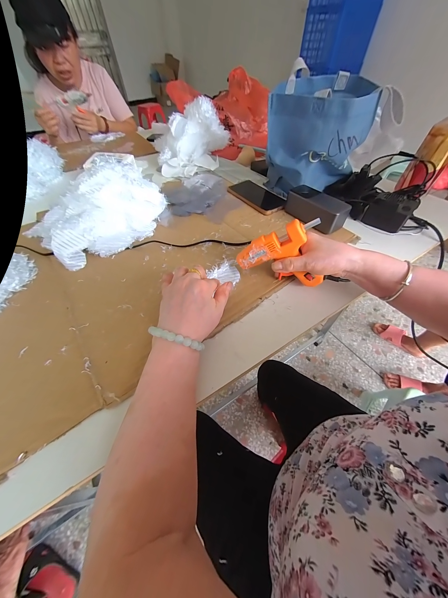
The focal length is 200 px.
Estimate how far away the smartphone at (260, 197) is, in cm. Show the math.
Edges: (234, 184), (279, 210)
True span across the view ≈ 13.6 cm
Span in pixels = √((279 − 234)² + (210 − 184)²) = 52 px
Depth = focal length × true span ÷ span in pixels = 200 × 13.6 ÷ 52 = 52.3 cm
